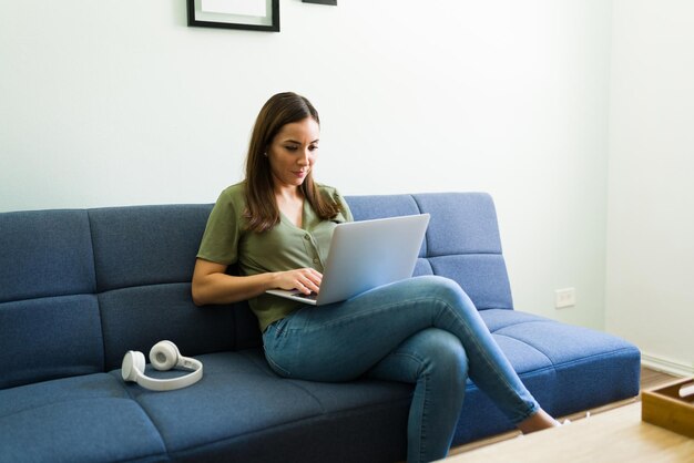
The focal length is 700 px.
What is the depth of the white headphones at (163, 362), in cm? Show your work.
Endpoints: (120, 373), (202, 363)
Physical span ≈ 21.2 cm
Apparent span = √((202 − 120)² + (373 − 363)²) = 83 px
Distance from the camera = focal length × physical span / apparent span = 700 × 21.2 / 83 = 178.8 cm
